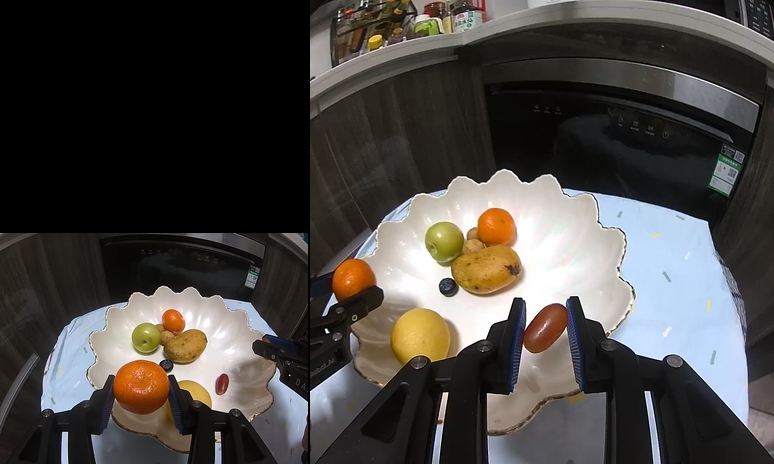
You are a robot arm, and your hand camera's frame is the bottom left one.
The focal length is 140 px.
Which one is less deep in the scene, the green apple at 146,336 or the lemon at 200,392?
lemon
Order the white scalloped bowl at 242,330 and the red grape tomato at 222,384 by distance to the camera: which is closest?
red grape tomato
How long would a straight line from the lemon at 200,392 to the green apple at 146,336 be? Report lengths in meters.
0.113
